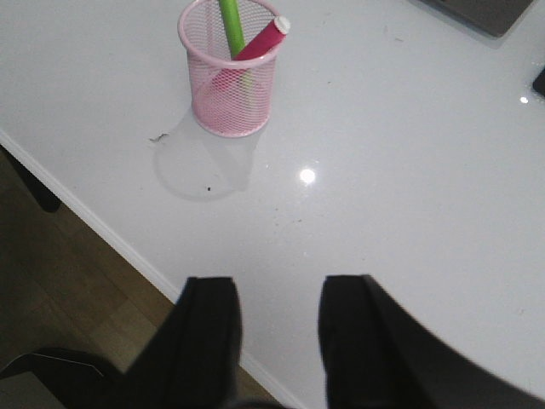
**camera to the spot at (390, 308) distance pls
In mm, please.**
95 millimetres

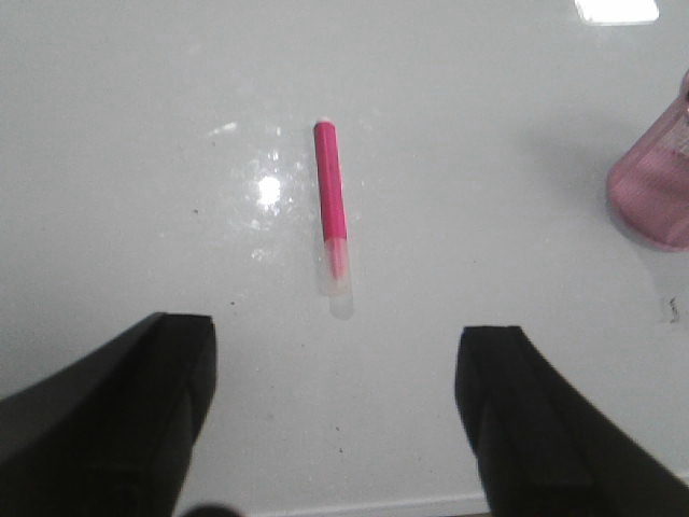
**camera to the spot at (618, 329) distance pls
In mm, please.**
331 millimetres

